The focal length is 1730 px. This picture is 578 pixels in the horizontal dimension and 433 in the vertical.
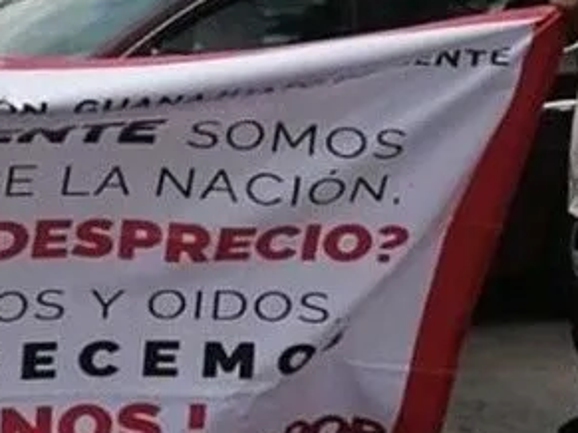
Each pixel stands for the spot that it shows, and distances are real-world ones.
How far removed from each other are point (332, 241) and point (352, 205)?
11cm

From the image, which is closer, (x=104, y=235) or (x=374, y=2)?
(x=104, y=235)

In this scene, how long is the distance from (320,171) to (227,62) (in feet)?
1.32

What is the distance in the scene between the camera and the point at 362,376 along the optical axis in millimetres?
4834

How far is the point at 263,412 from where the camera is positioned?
4.67 m

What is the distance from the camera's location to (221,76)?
173 inches

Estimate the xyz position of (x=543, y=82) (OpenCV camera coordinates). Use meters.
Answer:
(0.70, -0.37, 4.89)

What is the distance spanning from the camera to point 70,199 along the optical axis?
4.29m

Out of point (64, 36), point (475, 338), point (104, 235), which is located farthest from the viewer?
point (475, 338)

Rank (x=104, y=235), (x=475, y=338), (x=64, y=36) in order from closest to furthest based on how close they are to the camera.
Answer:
(x=104, y=235) → (x=64, y=36) → (x=475, y=338)

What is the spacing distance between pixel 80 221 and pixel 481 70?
1222 mm

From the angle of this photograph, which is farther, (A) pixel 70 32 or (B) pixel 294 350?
(A) pixel 70 32

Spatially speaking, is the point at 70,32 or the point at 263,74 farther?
the point at 70,32

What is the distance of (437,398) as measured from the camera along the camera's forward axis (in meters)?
4.99

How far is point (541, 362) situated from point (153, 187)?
9.78 feet

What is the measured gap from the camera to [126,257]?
14.4 feet

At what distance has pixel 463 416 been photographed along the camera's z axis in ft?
20.1

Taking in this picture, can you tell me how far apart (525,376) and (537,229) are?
0.84 metres

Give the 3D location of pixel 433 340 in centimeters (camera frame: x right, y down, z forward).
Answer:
(40, 35, 490)

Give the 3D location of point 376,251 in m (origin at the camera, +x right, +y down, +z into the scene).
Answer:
(0.23, 0.09, 4.73)

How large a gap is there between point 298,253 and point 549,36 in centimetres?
93

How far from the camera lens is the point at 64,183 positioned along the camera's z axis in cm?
427

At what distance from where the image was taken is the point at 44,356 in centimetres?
431
